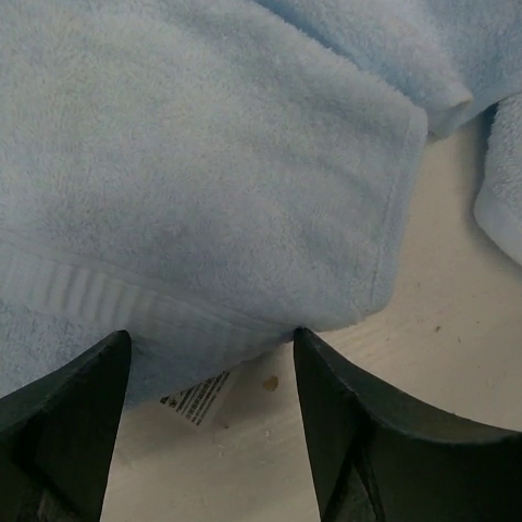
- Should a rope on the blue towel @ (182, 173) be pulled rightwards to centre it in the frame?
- Yes.
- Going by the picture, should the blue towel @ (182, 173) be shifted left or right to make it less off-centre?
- Right.
